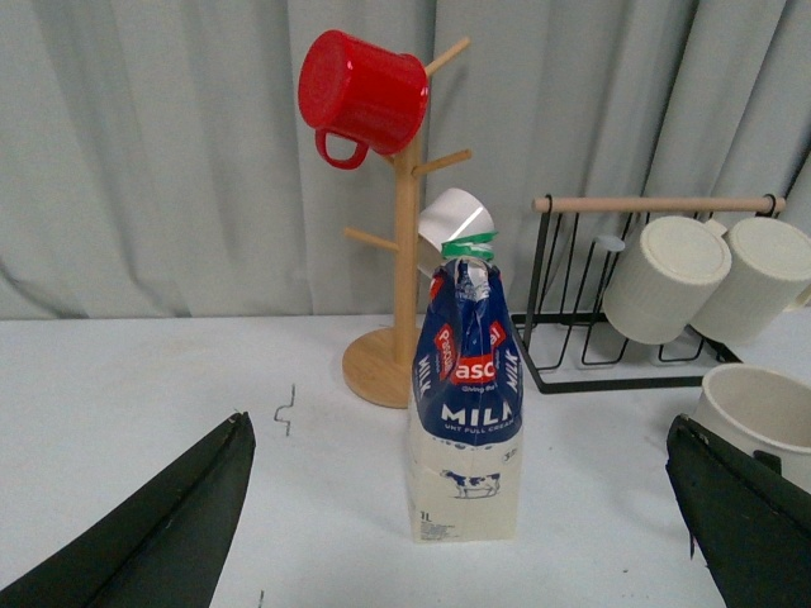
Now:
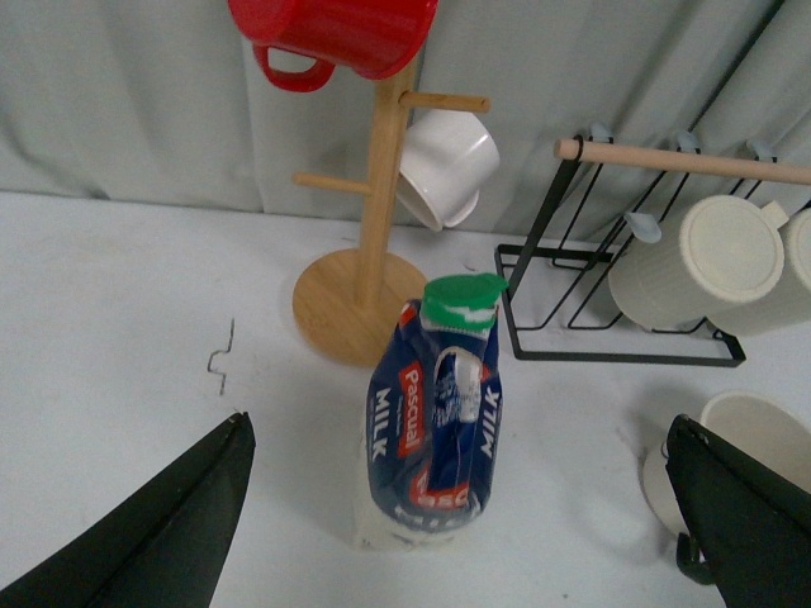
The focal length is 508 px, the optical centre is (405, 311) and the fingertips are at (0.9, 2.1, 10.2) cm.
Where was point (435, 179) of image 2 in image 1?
[447, 239]
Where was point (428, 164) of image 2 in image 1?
[441, 229]
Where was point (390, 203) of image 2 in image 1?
[415, 259]
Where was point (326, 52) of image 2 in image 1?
[362, 135]
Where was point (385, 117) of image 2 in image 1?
[404, 186]
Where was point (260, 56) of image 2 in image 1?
[320, 144]
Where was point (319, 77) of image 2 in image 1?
[357, 160]
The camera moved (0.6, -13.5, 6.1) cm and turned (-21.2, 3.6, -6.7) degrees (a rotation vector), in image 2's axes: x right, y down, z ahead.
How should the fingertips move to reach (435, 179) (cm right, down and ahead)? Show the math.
Same point in image 1: (447, 239)
Lens distortion: small
Corrected for the turn = (447, 239) rotated by (21.2, -3.6, 6.7) degrees = (439, 32)
Disparity in y = 32 − 179 = -147 px
Pixels from centre = 32 − 311 = -279 px
Depth = (focal length × move down − pixels from centre × move ahead) / disparity = (508 × (-13.5) − (-279) × 6.1) / (-147) = (-6858 − (-1701.9)) / (-147) = -5156.1 / (-147) = 35.1 cm
Right of the camera = (x − centre x) × depth / focal length = (435 − 405) × 35.1 / 508 = 2.1 cm
Down from the camera = (y − centre y) × depth / focal length = (179 − 311) × 35.1 / 508 = -9.1 cm
Offset = (right, down, depth) − fingertips = (2.1, -9.1, 35.1) − (0.9, 2.1, 10.2) = (1.2, -11.2, 24.9) cm
Would the fingertips close on that exact spot? no
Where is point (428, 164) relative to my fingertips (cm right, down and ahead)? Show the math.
Same point in image 1: (441, 229)
Lens distortion: small
Corrected for the turn = (441, 229) rotated by (21.2, -3.6, 6.7) degrees = (434, 18)
Disparity in y = 18 − 164 = -146 px
Pixels from centre = 18 − 311 = -293 px
Depth = (focal length × move down − pixels from centre × move ahead) / disparity = (508 × (-13.5) − (-293) × 6.1) / (-146) = (-6858 − (-1787.3)) / (-146) = -5070.7 / (-146) = 34.7 cm
Right of the camera = (x − centre x) × depth / focal length = (428 − 405) × 34.7 / 508 = 1.6 cm
Down from the camera = (y − centre y) × depth / focal length = (164 − 311) × 34.7 / 508 = -10.0 cm
Offset = (right, down, depth) − fingertips = (1.6, -10.0, 34.7) − (0.9, 2.1, 10.2) = (0.7, -12.1, 24.5) cm
Would the fingertips close on that exact spot? no
